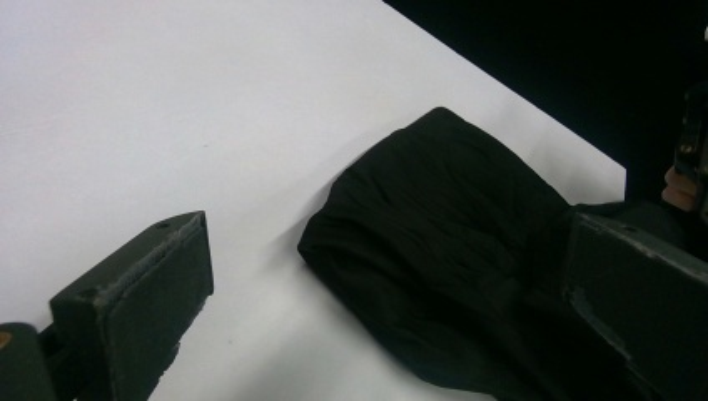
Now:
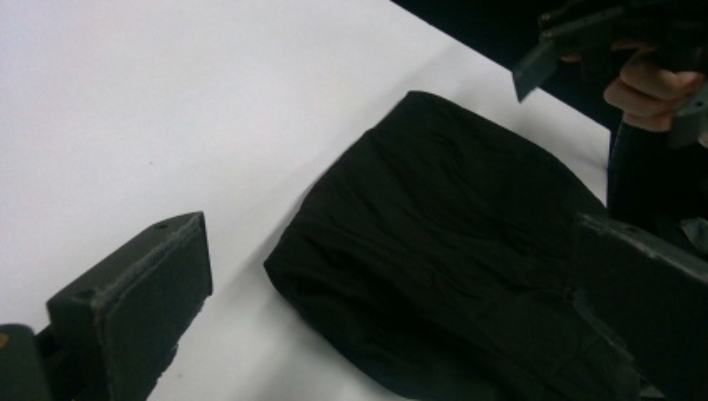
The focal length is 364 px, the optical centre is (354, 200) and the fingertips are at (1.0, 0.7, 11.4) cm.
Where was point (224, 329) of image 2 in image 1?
[259, 298]
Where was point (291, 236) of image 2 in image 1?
[326, 215]
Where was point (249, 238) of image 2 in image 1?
[284, 216]
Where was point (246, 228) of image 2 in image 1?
[281, 206]
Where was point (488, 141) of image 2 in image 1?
[492, 154]
